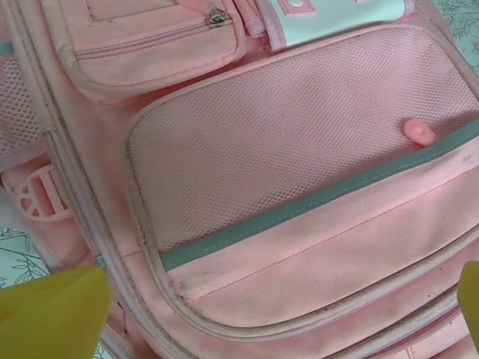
If the robot picked up the backpack at pixel (246, 124) and carried it over to the grey strip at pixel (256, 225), would it move up or down in the image?
=> down
which way from the grey strip are the jaws in the image, right or left?
=> right
Based on the image, should the gripper go right or left to line up with the backpack at pixel (246, 124)?
=> left
